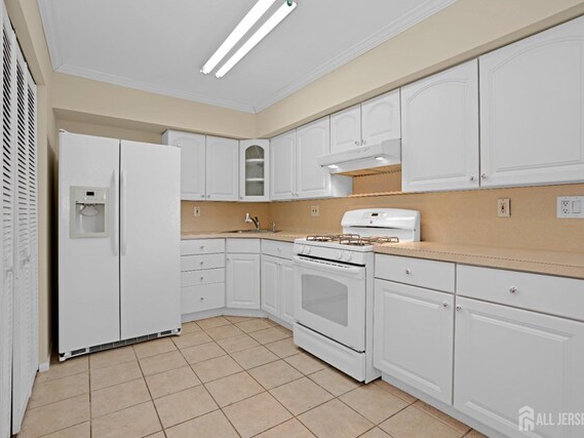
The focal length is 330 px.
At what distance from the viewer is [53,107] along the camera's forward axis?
9.51 feet

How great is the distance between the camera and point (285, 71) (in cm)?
303

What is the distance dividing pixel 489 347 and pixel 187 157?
328cm

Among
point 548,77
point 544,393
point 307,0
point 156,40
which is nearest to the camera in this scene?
point 544,393

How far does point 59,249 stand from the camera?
253cm

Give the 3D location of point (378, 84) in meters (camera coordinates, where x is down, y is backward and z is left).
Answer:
(-1.01, -2.43, -0.65)

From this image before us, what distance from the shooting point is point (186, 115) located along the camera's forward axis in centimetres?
358

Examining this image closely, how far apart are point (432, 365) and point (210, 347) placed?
5.87ft

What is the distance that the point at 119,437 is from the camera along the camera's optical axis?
5.54 ft

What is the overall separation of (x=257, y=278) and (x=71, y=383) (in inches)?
69.0

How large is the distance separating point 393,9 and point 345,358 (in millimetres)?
2341

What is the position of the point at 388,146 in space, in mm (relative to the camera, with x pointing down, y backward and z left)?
(-526, -2339, -697)

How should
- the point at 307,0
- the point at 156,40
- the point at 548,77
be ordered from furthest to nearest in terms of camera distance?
the point at 156,40, the point at 307,0, the point at 548,77

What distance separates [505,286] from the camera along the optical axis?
1509 mm

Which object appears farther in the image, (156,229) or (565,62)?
(156,229)

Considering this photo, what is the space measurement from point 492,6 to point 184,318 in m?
3.54

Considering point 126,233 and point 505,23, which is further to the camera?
point 126,233

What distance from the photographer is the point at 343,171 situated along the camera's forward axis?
9.51 feet

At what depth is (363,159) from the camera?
2592 mm

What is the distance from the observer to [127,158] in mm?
2777

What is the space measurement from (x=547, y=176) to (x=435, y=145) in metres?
0.68

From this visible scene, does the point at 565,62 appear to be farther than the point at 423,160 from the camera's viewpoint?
No

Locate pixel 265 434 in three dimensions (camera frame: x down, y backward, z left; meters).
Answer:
(1.12, -1.69, 0.14)
